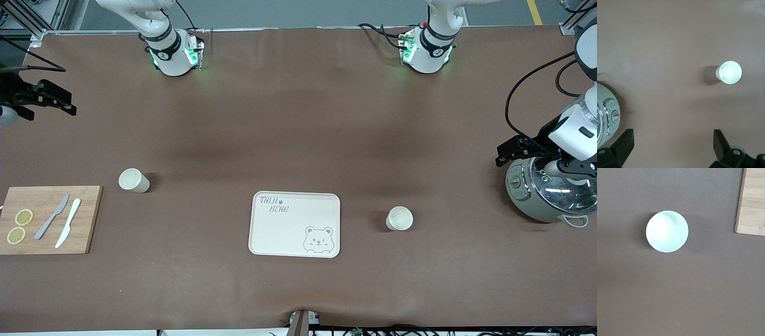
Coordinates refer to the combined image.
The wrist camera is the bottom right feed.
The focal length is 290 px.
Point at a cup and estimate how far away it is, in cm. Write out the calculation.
Pixel: (668, 231)
Edge pixels: (667, 210), (667, 252)
Size in the image = 252 - 210 = 42 px
True size ≈ 7.8 cm
Distance = focal length * true size / size in the image = 290 * 7.8 / 42 = 53.9 cm
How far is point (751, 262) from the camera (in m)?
0.617
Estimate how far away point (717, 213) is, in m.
0.599
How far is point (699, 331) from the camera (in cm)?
65.0
